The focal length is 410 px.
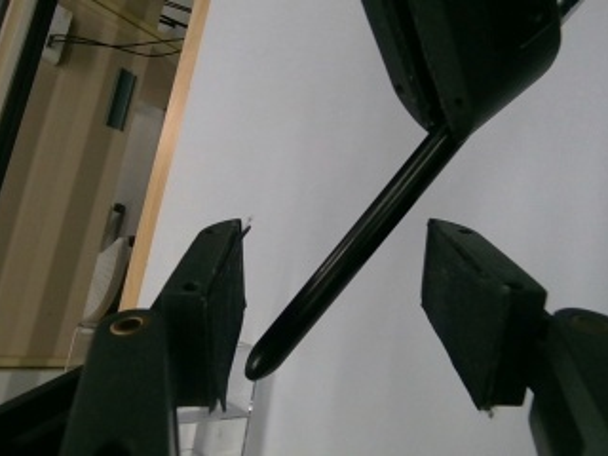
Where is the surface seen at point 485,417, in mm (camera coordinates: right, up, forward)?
(75, -79, 173)

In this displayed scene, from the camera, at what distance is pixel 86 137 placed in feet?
4.418

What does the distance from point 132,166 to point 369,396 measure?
2.235 metres

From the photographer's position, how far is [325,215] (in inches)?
10.42

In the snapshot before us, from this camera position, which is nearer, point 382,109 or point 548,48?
point 548,48

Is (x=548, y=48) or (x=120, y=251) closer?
(x=548, y=48)

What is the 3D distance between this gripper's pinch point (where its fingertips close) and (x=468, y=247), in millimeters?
40

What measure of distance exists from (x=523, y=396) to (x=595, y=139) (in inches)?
5.56

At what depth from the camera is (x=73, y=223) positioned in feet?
4.340

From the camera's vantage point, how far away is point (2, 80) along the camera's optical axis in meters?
1.143

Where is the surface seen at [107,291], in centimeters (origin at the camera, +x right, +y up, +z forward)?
(-85.7, -27.7, 176.9)

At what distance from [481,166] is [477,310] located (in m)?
0.143

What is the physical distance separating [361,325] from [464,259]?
153 mm

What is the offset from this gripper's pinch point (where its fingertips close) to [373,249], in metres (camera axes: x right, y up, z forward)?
(0.009, 0.002, -0.020)

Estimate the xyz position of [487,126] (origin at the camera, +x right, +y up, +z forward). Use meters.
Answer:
(0.090, 0.050, 0.203)

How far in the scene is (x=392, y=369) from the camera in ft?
0.680

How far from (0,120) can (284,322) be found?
1116mm

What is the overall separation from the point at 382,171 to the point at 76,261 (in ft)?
4.457

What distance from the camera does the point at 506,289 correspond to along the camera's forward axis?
68mm

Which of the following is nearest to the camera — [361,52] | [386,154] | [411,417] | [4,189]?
[411,417]

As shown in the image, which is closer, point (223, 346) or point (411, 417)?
point (223, 346)

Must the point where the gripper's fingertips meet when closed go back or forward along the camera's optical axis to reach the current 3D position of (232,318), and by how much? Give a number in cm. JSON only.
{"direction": "back", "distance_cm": 2.6}

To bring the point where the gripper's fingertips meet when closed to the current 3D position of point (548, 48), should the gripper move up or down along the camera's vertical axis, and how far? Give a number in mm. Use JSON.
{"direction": "up", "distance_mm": 41}

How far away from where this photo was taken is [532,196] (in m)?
0.181

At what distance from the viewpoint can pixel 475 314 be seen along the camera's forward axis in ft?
0.250

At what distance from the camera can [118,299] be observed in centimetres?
185.9

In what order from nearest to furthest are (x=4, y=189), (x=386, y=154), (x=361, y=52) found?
(x=386, y=154), (x=361, y=52), (x=4, y=189)
